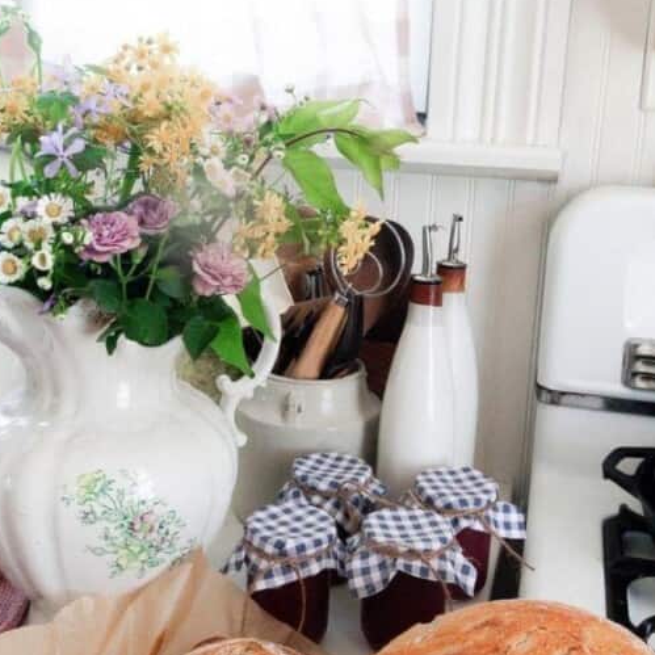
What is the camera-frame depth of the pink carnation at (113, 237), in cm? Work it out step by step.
Edges: (80, 238), (141, 238)
Actual size across the line of sight ≈ 3.6 cm
Size in pixels = 141 - 80 = 61 px
Focal length ≈ 900 px
Distance = focal length × actual size / size in pixels = 900 × 3.6 / 61 = 53.1 cm
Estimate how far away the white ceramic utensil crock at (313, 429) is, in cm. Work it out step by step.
Edges: (238, 472), (380, 403)
Actual size across the line of sight ≈ 14.1 cm
Size in pixels = √((380 - 238)² + (472 - 403)²) = 158 px
Distance = focal length × actual size / size in pixels = 900 × 14.1 / 158 = 80.3 cm
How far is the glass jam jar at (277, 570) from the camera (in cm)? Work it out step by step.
Edges: (316, 506), (270, 616)
Actual size across the line of sight ≈ 8.4 cm
Size in pixels = √((316 - 270)² + (616 - 506)²) = 119 px
Distance = focal length × actual size / size in pixels = 900 × 8.4 / 119 = 63.5 cm
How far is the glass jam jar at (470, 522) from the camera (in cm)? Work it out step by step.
Edges: (418, 476), (487, 580)
Actual size across the line of sight ≈ 9.3 cm
Size in pixels = √((487 - 418)² + (580 - 476)²) = 125 px
Distance = focal length × actual size / size in pixels = 900 × 9.3 / 125 = 67.0 cm
